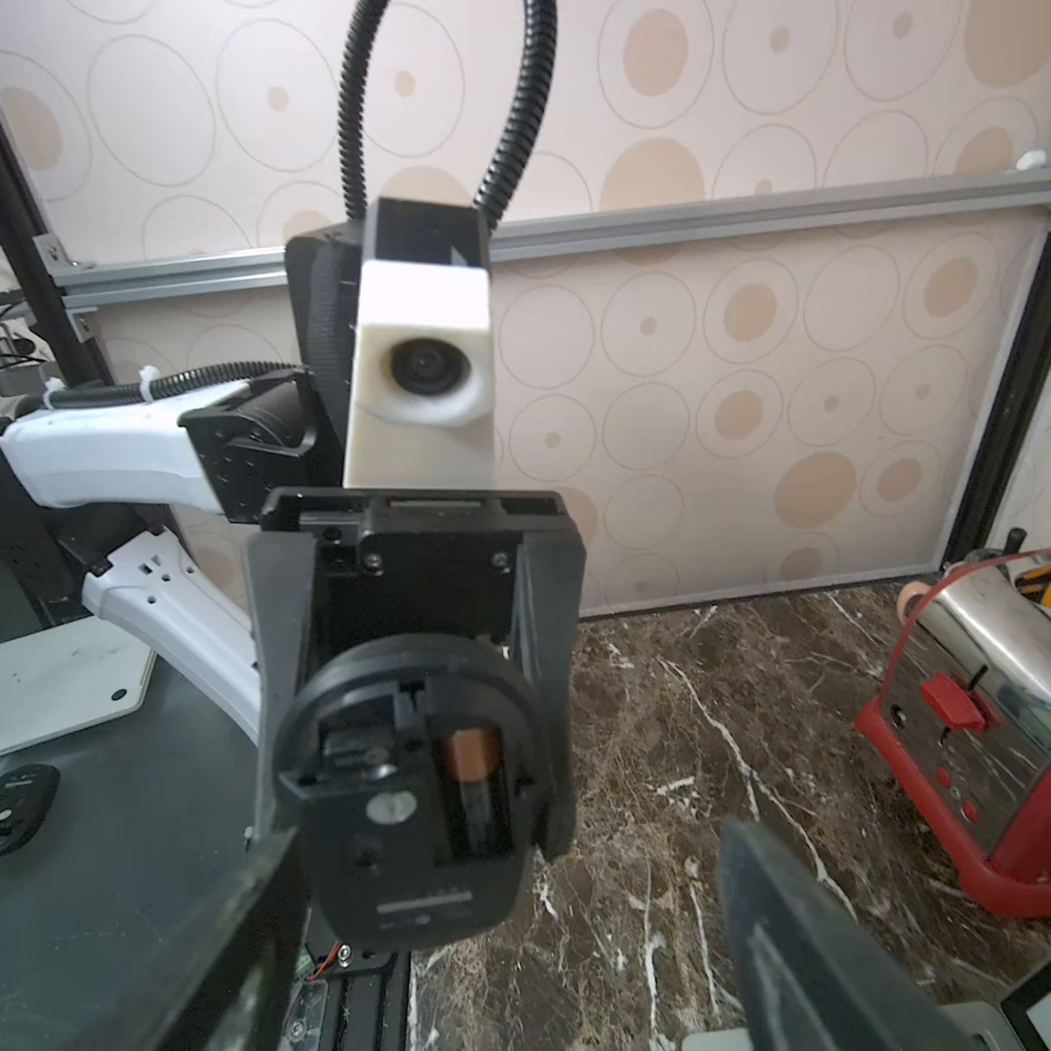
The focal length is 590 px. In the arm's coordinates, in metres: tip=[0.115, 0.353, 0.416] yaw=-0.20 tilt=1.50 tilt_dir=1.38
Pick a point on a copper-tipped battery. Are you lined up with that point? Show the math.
Copper-tipped battery: at (469, 755)
Going straight down, the gripper lands: below the image
Gap right in the image: about -0.011 m
Gap up in the image: about 0.028 m
Image right, in the arm's axes = (cos(yaw), sin(yaw)) = (cos(-0.20), sin(-0.20)) = (0.980, -0.199)
Image up, in the arm's axes = (-sin(yaw), cos(yaw)) = (0.199, 0.980)
Move = gap right * image right + gap up * image up = -0.011 * (0.980, -0.199) + 0.028 * (0.199, 0.980) = (-0.005, 0.030) m
New position = tip + move = (0.115, 0.353) + (-0.005, 0.030) = (0.110, 0.383) m
Distance to move = sqrt((-0.005)^2 + 0.030^2) = 0.030 m
Lined up (within 0.02 m)? 0.030 >= 0.02, so no
